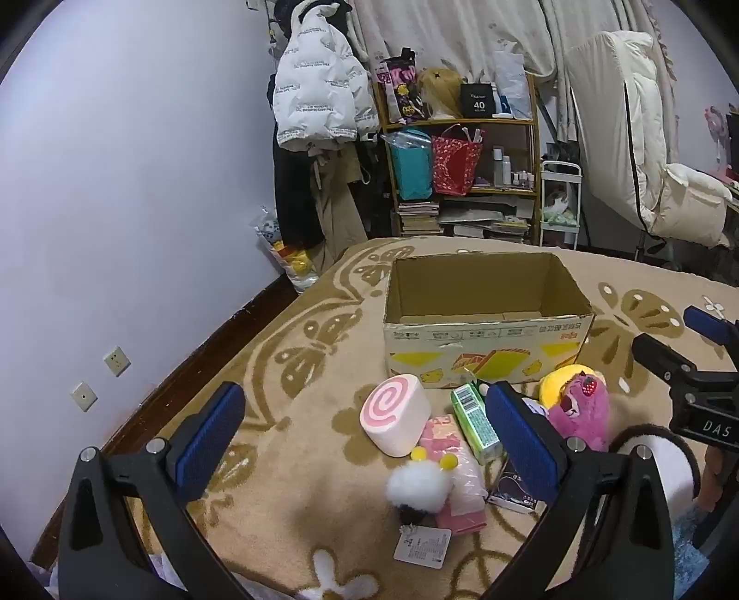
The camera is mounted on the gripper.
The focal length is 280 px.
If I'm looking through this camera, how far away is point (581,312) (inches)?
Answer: 10.6
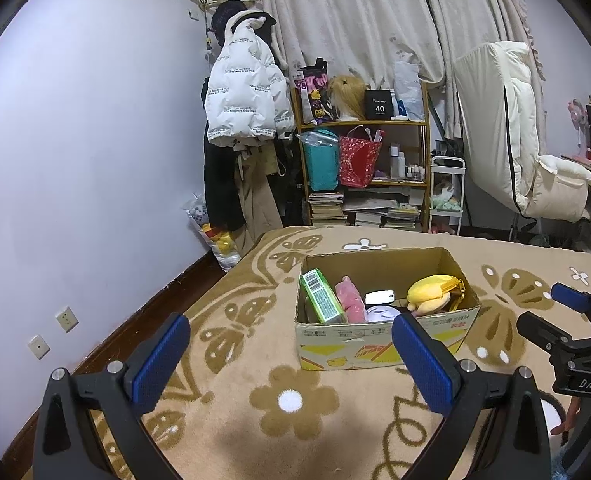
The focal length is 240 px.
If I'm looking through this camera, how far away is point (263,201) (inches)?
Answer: 50.8
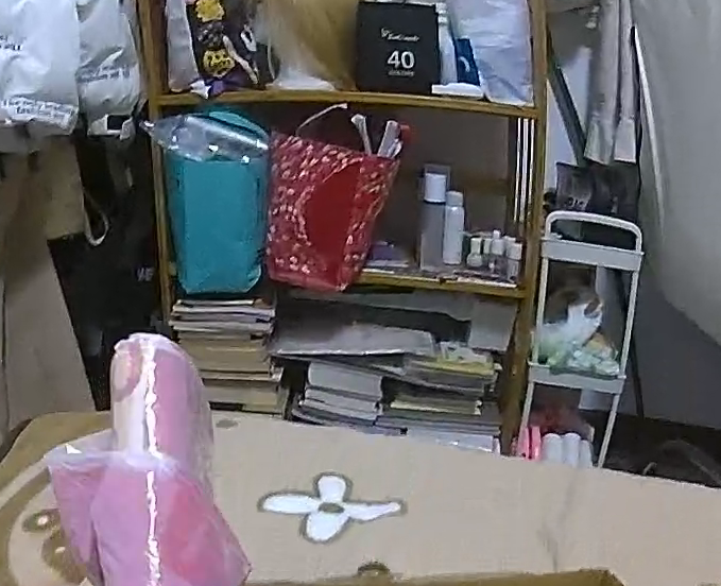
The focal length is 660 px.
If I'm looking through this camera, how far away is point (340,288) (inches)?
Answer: 44.5
